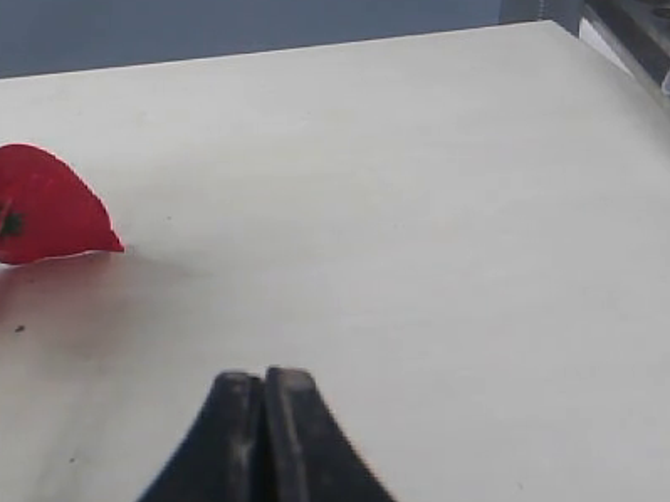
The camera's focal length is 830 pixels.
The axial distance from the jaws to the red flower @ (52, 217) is 289 mm.
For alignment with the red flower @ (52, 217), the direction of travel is left.
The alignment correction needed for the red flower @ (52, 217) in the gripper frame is 105 mm left and 77 mm down.
